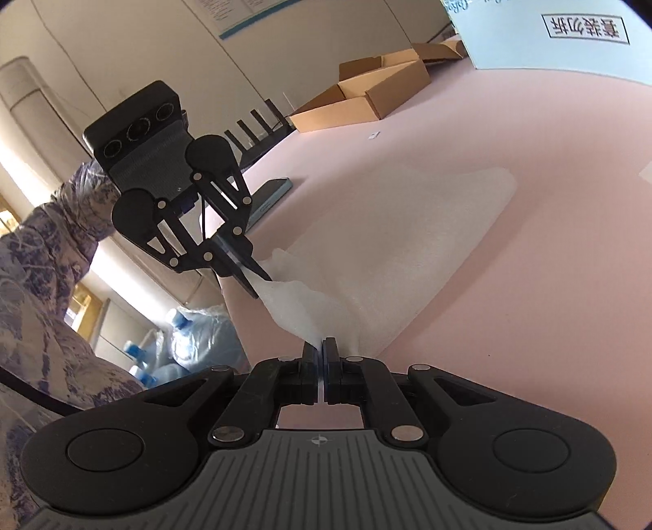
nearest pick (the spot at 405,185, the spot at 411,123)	the spot at 405,185
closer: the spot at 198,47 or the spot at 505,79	the spot at 505,79
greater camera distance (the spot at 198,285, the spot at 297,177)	the spot at 198,285
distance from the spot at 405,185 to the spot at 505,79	251 mm
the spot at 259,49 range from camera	1300 mm
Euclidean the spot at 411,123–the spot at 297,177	167 mm
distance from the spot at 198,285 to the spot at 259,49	1280 mm
